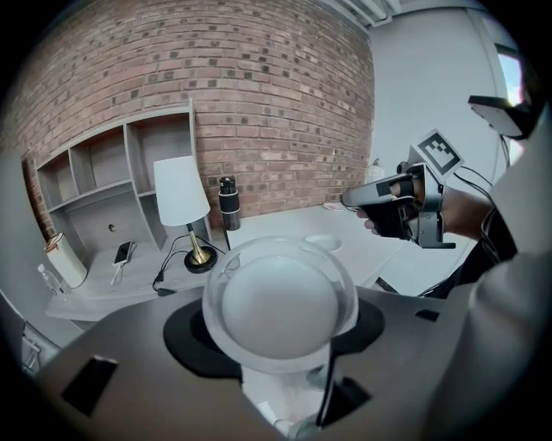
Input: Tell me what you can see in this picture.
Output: A pale round bowl-like container is close to the camera, with a desk holding a lamp, a phone and a dark bottle behind it, and a hand with a gripper device on the right.
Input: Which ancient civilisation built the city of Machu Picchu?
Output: The Inca civilisation built Machu Picchu.
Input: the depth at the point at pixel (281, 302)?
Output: I'd estimate 8.1 centimeters.
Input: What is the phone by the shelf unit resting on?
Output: The desk.
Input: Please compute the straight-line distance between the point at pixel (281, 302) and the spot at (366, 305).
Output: Approximately 5.6 centimeters.
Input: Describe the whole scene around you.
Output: You are facing a light-coloured desk in a room with a brick wall and a plain pale wall. A shelf unit, a white-shaded lamp, a phone and a dark bottle are on the desk. On the right, a person's hand is at a gripper device that has a black-and-white square marker.
